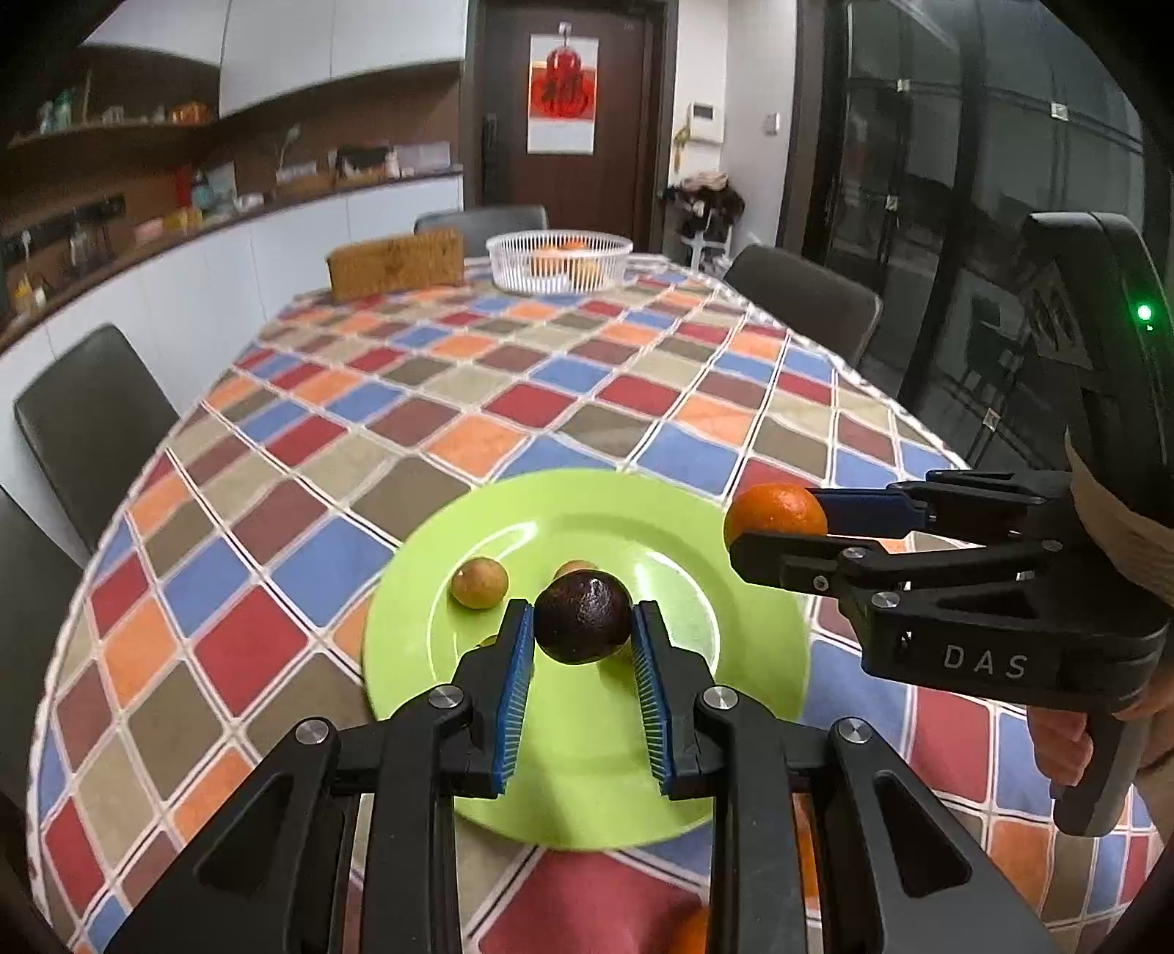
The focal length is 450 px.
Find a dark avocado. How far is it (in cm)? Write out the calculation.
Pixel: (585, 610)
Opposite edges: (582, 569), (582, 663)
Size in the image = 663 - 569 = 94 px
True size ≈ 2.6 cm
Distance = focal length * true size / size in the image = 450 * 2.6 / 94 = 12.4 cm
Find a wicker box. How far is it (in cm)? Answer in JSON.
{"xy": [401, 263], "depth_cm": 68.1}
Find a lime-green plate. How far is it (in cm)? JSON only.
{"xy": [585, 789], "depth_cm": 15.2}
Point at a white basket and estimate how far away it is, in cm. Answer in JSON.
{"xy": [527, 263], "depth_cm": 66.0}
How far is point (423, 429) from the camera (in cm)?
36.6
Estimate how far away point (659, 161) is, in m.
1.713
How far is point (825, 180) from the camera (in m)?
1.280
